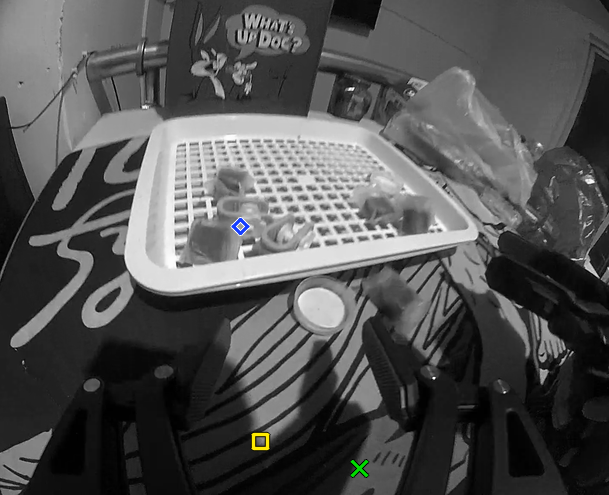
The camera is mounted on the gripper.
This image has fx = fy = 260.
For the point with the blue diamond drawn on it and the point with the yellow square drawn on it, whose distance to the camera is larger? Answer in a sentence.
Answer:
Of the point with the blue diamond drawn on it and the point with the yellow square drawn on it, the one farther from the camera is the point with the blue diamond drawn on it.
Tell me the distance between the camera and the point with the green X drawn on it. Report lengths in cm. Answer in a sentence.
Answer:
The camera is separated from the point with the green X drawn on it by 10.3 cm.
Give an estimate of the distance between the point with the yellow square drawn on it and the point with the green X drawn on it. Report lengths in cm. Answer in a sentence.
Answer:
Measured point to point, the point with the yellow square drawn on it and the point with the green X drawn on it are 5.7 cm apart.
